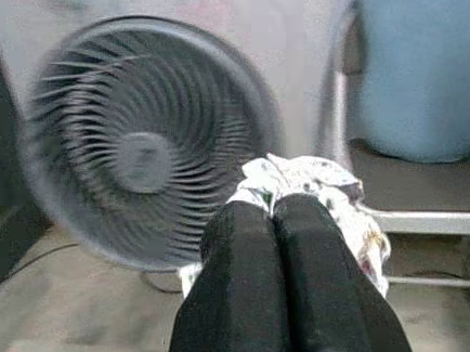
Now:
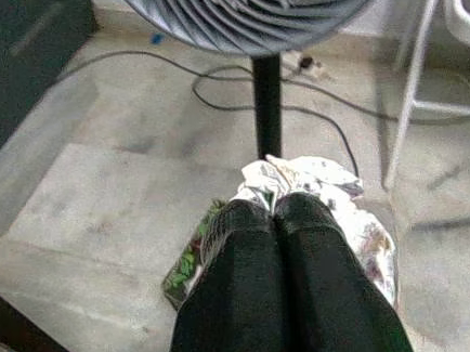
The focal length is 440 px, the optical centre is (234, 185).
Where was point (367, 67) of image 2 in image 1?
hidden
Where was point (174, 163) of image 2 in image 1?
[124, 351]
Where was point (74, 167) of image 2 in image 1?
out of view
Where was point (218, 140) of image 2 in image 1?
[167, 323]
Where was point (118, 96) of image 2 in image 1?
[70, 287]
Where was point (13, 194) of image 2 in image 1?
out of view
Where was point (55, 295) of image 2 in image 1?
out of view
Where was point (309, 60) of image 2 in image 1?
hidden
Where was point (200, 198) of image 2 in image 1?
out of view
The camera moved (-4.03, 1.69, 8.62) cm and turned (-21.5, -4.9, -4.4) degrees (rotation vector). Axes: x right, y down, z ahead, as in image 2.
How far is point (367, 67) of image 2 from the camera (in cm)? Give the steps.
Match in image 1: hidden, so can't triangulate
Estimated depth ≈ 113.1 cm
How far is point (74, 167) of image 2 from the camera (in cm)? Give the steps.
Match in image 1: out of view, so can't triangulate
Estimated depth ≈ 101.7 cm
